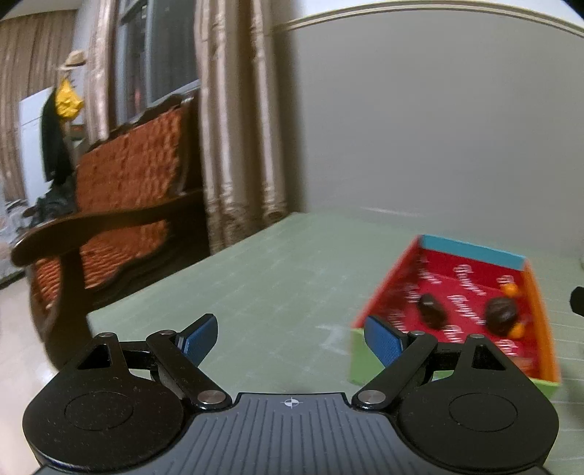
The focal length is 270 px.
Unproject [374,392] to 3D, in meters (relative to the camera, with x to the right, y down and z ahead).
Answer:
(0.022, 0.037, 0.063)

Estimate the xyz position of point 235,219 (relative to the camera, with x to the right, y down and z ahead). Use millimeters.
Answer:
(-147, -86, 707)

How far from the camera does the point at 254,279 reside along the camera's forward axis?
394 millimetres

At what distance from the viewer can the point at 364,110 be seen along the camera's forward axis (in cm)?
58.6

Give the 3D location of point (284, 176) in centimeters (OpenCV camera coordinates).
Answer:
(-2.2, -22.2, 78.0)

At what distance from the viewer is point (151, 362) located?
8.3 centimetres

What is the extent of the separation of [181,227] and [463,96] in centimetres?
83.3

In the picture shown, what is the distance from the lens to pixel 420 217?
59.8cm

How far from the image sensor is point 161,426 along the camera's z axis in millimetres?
46

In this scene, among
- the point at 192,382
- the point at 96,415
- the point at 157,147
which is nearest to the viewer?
the point at 96,415

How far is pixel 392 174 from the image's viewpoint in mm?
605

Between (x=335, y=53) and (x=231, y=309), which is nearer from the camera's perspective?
(x=231, y=309)

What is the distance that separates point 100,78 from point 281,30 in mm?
1575

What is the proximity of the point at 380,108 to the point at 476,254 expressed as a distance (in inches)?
16.59

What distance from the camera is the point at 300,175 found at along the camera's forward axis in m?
0.752

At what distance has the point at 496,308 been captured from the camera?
241 mm

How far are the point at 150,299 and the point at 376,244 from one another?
39.8 cm

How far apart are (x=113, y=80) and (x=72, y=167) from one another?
79.2cm

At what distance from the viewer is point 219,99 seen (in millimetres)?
608

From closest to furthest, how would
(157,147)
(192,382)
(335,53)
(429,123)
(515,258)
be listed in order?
(192,382) < (515,258) < (429,123) < (335,53) < (157,147)

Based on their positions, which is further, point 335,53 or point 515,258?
point 335,53

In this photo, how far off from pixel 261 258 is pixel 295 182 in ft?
1.231

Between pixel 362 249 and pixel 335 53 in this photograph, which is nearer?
pixel 362 249
